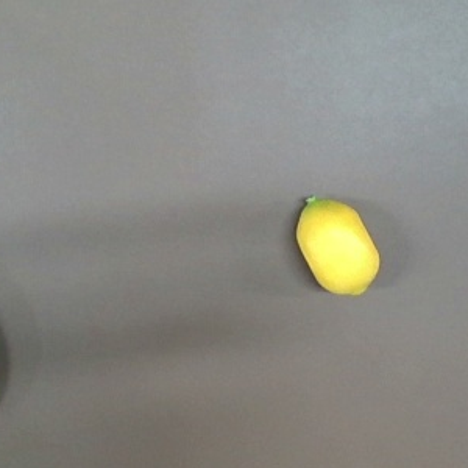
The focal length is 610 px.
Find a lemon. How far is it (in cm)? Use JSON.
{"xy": [333, 236], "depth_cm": 48.8}
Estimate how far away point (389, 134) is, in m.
0.519
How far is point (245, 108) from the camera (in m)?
0.524
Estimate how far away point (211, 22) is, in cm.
50.9
